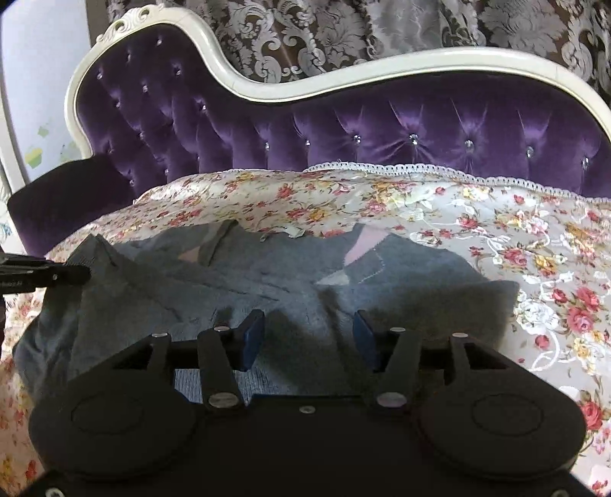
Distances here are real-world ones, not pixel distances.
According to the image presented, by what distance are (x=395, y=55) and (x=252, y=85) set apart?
12.09 inches

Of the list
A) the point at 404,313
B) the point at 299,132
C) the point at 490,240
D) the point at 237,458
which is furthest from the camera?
the point at 299,132

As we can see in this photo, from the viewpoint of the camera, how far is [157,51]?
0.51 m

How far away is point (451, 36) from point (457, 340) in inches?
17.57

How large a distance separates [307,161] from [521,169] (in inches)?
14.72

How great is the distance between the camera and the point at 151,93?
552 mm

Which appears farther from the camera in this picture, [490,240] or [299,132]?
[299,132]

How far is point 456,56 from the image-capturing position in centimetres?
31.3

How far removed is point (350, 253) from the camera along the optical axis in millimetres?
249

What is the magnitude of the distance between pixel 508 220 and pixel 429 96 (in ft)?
0.73

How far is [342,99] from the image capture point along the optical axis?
0.43 meters

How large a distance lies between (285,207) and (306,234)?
0.294 ft

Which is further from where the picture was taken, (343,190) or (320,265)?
(343,190)

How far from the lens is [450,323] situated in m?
0.15

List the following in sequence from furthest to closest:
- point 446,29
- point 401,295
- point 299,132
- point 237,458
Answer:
point 299,132 > point 446,29 > point 401,295 > point 237,458

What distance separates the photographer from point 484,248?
0.23 m

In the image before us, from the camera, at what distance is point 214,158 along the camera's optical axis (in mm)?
605

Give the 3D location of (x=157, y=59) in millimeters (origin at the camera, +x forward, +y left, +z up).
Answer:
(517, 380, 480)

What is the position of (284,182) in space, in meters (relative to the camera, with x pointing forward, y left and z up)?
(0.414, 0.036, 0.101)

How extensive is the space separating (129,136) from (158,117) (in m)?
0.10

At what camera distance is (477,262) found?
0.709 ft

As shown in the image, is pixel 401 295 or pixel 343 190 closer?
pixel 401 295

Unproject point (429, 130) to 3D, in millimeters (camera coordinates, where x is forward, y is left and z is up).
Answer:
(371, -179, 181)
